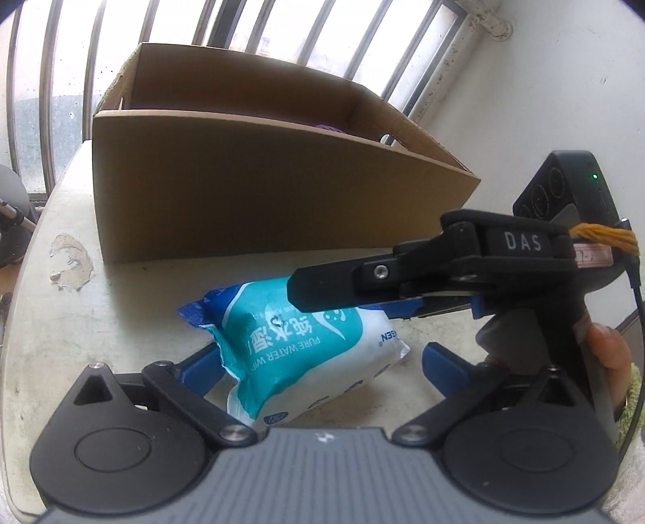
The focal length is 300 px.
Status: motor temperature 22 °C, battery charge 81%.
> I'd like the distance from the camera to the cardboard box at <262, 194>.
22.3 cm.
> what is distance of the spot at pixel <238, 303> to the camera
14.3 cm.
> Estimate how far the spot at pixel <223, 120> lies from the spot at pixel <238, 303> in the physical scene.
11.3 cm.
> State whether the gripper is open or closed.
open
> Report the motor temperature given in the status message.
The motor temperature is 22 °C.
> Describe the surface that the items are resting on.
a worn, pale tabletop
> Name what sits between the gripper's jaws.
a teal, white and blue packet
> I want to know how far the spot at pixel <465, 371> is from the camera.
9.5 cm.
